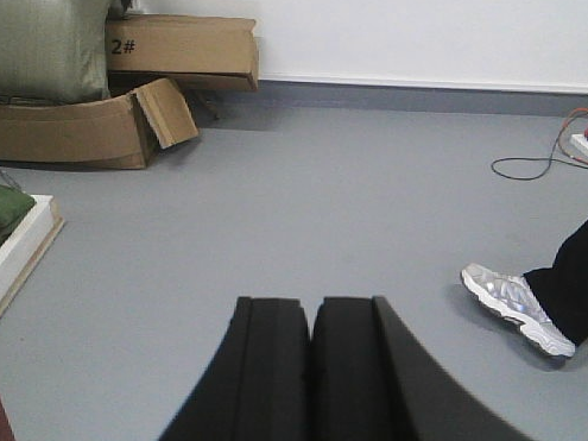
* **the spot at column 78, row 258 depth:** 157 cm
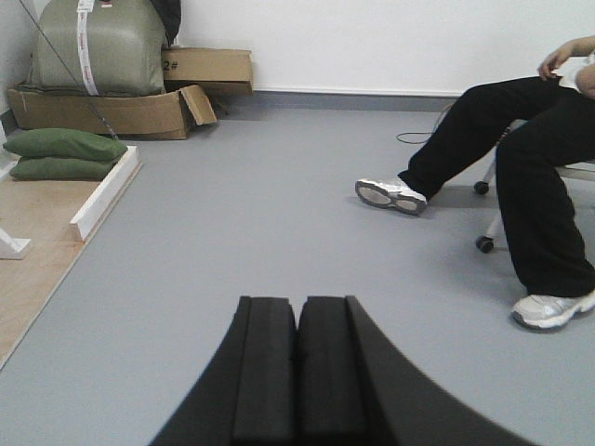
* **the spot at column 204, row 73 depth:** 254 cm
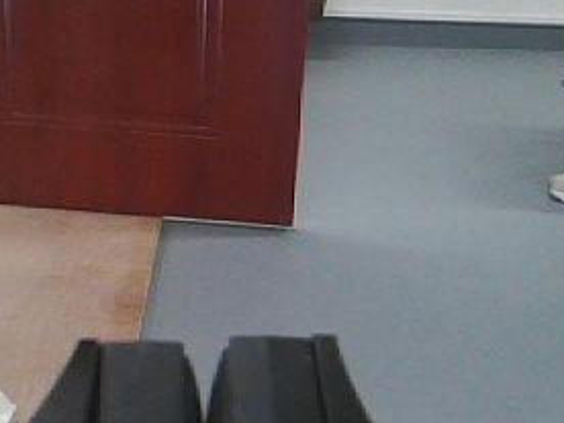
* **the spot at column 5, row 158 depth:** 229 cm
